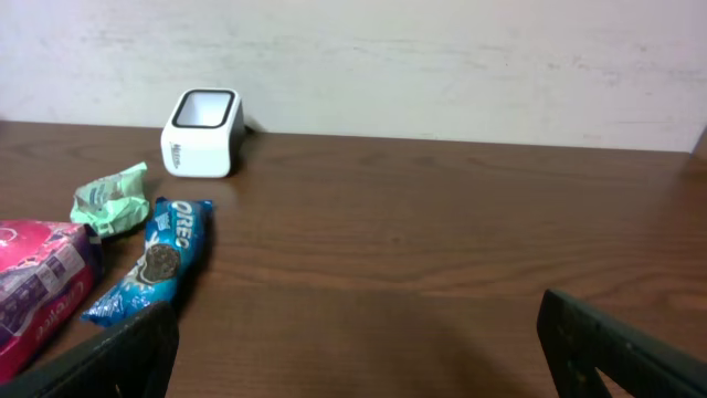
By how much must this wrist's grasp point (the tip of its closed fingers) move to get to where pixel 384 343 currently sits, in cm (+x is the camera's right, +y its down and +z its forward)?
(2.7, 7.6, 17.9)

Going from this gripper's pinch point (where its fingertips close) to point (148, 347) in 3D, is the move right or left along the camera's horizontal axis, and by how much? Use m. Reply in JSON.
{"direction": "left", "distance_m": 0.047}

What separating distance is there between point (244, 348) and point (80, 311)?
0.476 ft

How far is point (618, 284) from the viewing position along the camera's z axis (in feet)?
1.086

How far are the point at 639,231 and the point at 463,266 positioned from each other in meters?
0.228

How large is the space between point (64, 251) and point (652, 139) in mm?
788

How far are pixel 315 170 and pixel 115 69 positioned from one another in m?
0.372

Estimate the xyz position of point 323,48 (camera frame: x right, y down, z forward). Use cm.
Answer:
(-4.0, -22.2, 53.1)

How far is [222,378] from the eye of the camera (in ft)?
0.805

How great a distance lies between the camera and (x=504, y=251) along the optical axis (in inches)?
14.41

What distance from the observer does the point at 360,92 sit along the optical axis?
0.563 metres

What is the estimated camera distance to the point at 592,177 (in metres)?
0.507

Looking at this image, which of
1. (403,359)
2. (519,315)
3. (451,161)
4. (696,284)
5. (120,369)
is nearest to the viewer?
(120,369)

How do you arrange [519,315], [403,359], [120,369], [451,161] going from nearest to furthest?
[120,369] → [403,359] → [519,315] → [451,161]

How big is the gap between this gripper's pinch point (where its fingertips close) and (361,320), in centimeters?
20.6

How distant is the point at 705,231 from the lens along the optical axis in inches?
15.99

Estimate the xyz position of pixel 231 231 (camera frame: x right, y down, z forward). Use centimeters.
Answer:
(-12.7, 3.6, 38.3)

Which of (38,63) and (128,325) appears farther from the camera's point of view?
(38,63)

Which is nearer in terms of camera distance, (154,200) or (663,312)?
(663,312)

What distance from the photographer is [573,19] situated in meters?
0.493

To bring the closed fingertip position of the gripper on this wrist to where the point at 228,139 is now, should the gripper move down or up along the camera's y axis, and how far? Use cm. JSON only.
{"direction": "up", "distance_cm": 10.8}

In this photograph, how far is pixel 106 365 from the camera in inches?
2.71

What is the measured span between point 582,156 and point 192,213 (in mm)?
573

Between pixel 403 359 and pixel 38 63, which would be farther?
pixel 38 63

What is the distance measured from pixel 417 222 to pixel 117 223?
1.013ft

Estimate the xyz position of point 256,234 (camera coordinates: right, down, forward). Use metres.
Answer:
(-0.099, 0.039, 0.378)

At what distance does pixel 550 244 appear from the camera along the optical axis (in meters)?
0.377
